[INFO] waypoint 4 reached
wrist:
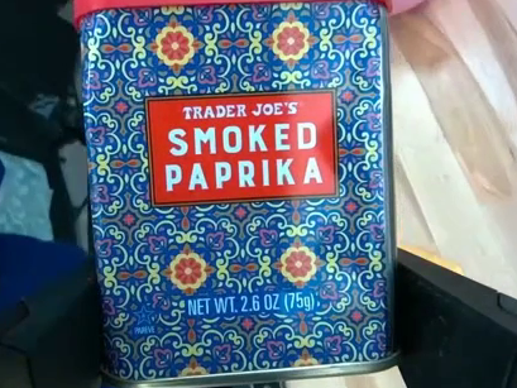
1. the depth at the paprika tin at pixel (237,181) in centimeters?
7.9 centimeters
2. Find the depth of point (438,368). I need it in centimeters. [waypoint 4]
8.6 centimeters
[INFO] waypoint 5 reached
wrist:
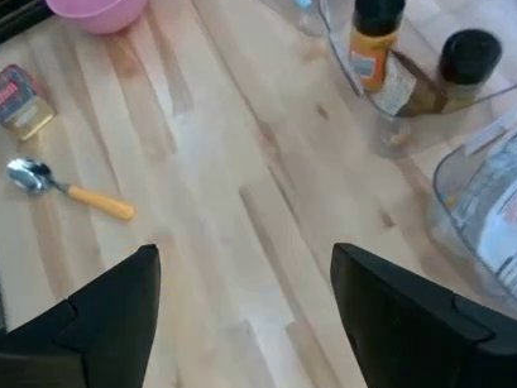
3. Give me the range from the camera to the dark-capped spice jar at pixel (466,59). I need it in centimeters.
35.5 centimeters
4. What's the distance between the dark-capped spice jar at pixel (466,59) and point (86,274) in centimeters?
43.8 centimeters
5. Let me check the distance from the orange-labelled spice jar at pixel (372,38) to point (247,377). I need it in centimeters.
34.6 centimeters
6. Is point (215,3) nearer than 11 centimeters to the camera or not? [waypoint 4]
yes
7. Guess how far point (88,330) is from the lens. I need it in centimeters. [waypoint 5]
6.1 centimeters
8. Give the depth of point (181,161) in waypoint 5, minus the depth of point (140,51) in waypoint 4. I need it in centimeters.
41.9 centimeters
